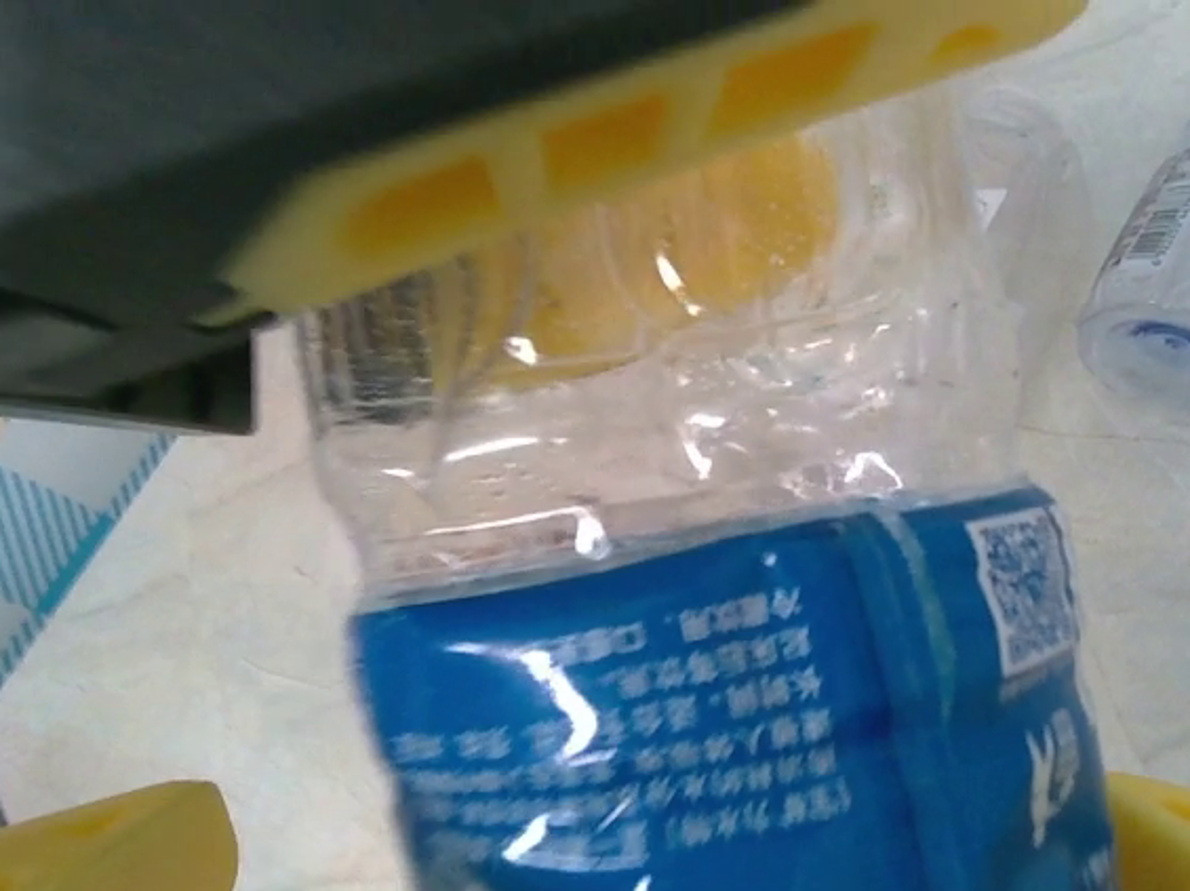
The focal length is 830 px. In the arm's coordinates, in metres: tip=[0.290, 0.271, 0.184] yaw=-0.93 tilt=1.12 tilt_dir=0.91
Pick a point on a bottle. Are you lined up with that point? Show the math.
Bottle: at (1188, 325)
Spot straight below the gripper: (637, 820)
Error right in the image ≈ 0.101 m
Error up in the image ≈ 0.138 m
Image right, in the arm's axes = (cos(yaw), sin(yaw)) = (cos(-0.93), sin(-0.93)) = (0.598, -0.802)
Image up, in the arm's axes = (-sin(yaw), cos(yaw)) = (0.802, 0.598)
Move = error right × image right + error up × image up = 0.101 × (0.598, -0.802) + 0.138 × (0.802, 0.598) = (0.171, 0.002) m
New position = tip + move = (0.290, 0.271) + (0.171, 0.002) = (0.461, 0.273) m
Length of the move = √(0.171² + 0.002²) = 0.171 m
Lined up (within 0.02 m)? 0.171 ≥ 0.02, so no
